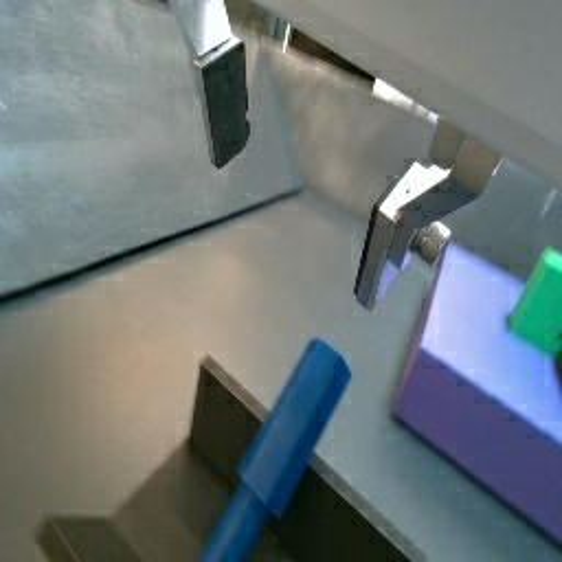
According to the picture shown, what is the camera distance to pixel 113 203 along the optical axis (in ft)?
0.993

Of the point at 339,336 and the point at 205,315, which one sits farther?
the point at 339,336

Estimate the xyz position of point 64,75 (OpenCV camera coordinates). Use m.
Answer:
(-0.183, -0.134, 0.295)

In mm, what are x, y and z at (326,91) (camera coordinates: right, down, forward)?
(83, -231, 554)

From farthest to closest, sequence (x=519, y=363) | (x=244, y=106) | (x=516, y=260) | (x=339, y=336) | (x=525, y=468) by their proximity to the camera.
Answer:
(x=516, y=260), (x=339, y=336), (x=519, y=363), (x=525, y=468), (x=244, y=106)

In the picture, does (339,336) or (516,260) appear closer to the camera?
(339,336)

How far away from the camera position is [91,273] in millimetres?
279

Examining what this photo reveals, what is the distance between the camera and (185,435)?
20.2cm

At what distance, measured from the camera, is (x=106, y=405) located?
201mm

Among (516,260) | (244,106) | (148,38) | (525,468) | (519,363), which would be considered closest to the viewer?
(244,106)

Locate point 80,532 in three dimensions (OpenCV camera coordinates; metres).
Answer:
(-0.073, 0.071, 0.127)

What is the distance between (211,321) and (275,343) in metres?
0.054

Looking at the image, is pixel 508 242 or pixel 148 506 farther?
pixel 508 242

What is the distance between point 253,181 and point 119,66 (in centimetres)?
19.3

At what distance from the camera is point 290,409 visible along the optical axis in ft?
0.464

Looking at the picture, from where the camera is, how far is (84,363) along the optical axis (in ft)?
0.711

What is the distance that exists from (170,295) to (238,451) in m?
0.147

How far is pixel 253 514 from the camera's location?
0.132 m

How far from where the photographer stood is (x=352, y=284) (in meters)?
0.403

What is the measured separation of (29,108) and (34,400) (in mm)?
180

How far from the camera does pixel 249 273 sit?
1.156 ft

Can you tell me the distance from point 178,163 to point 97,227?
0.116m

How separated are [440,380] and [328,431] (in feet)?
0.270
